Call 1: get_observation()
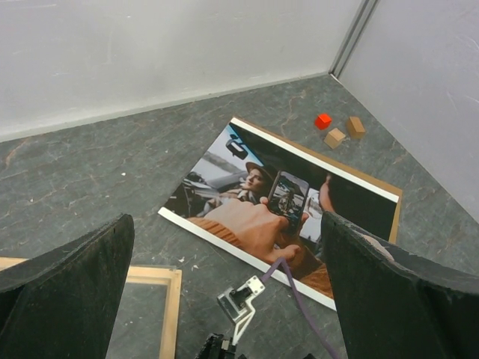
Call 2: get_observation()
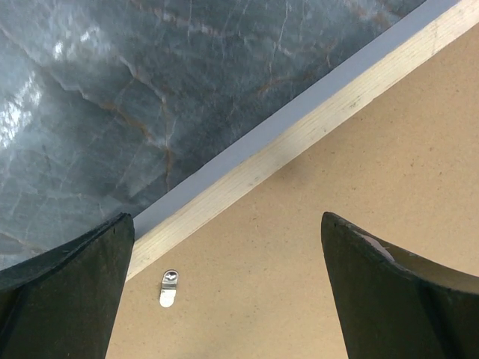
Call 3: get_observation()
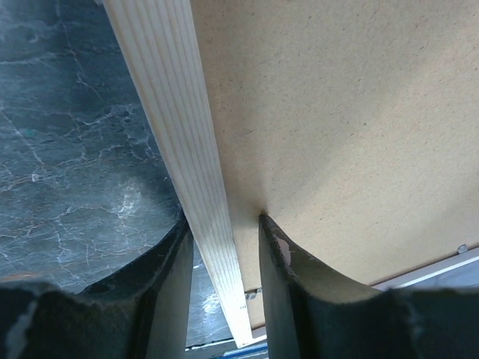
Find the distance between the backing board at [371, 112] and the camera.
That's 12.1 cm.

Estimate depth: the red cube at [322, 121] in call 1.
I'd estimate 76.4 cm.

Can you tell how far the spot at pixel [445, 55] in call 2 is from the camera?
It's 16.0 cm away.

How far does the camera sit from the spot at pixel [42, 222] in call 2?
Depth: 15.0 cm.

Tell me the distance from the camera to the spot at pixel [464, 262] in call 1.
It's 62.7 cm away.

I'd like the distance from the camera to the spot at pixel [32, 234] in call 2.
Depth: 15.1 cm.

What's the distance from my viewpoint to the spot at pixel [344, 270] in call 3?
Roughly 24.3 cm.

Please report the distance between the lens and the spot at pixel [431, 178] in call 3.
I'd say 17.4 cm.

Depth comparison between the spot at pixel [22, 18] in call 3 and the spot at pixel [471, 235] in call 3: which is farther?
The spot at pixel [471, 235] in call 3 is more distant.

